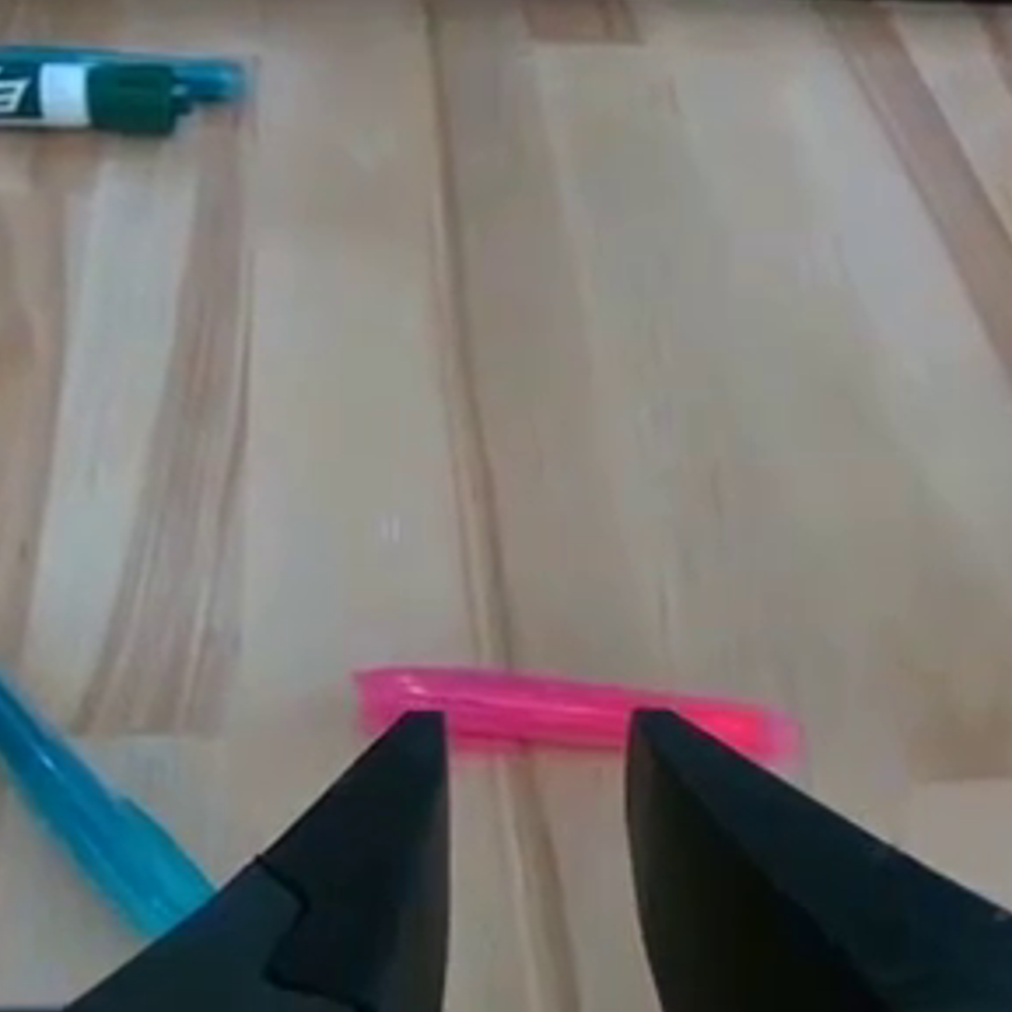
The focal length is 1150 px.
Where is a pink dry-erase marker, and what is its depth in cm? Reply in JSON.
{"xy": [506, 705], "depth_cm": 22.3}
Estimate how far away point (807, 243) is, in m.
0.323
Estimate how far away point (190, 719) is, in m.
0.225
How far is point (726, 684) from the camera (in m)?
0.239
